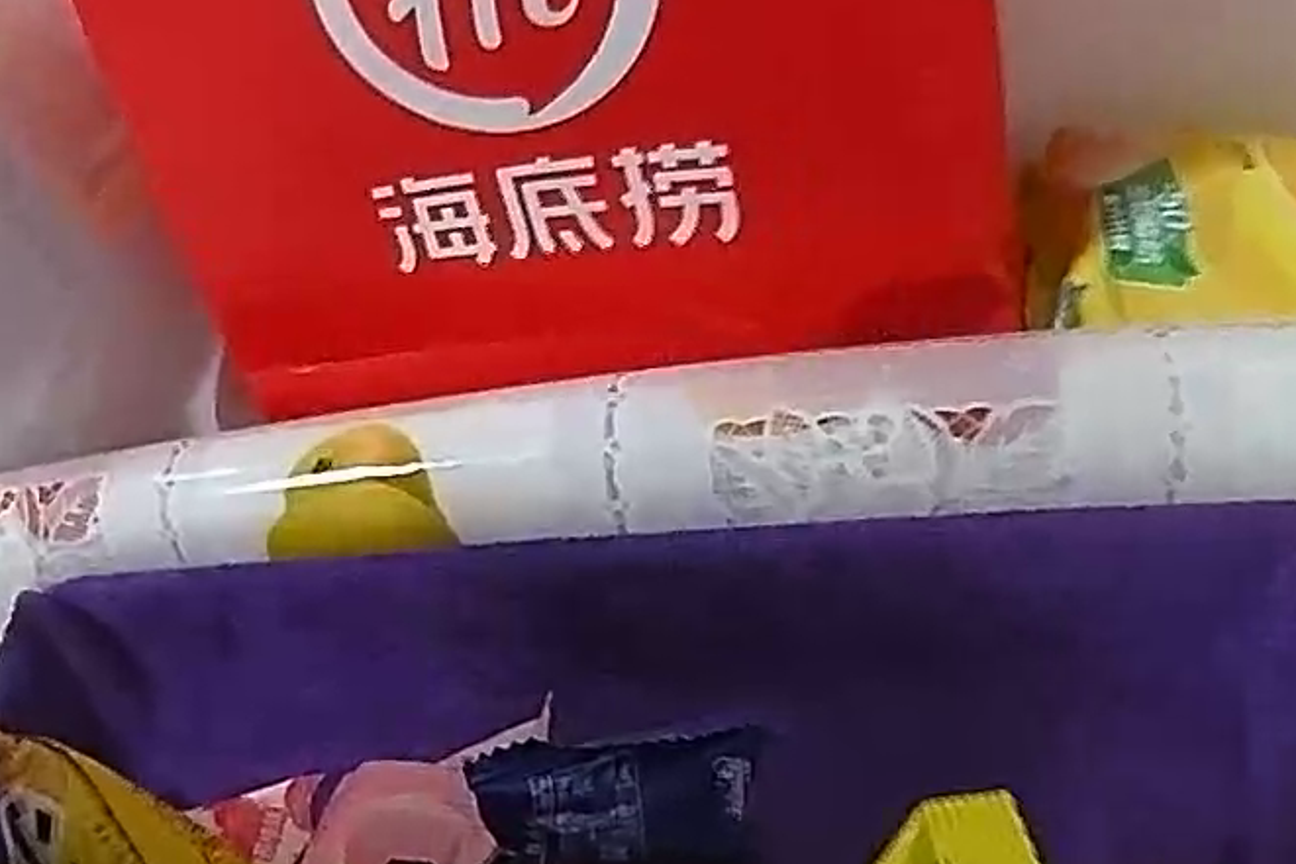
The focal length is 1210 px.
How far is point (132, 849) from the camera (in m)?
0.168
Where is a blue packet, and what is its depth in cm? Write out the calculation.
Pixel: (657, 800)
Endpoints: (485, 823), (749, 802)
Size in the image = sqrt((749 - 485)^2 + (823 - 802)^2) = 265 px
Physical size ≈ 4.6 cm
Depth = focal length * physical size / size in the image = 1210 * 4.6 / 265 = 21.0 cm
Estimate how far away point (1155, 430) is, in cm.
24.9
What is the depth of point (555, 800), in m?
0.200
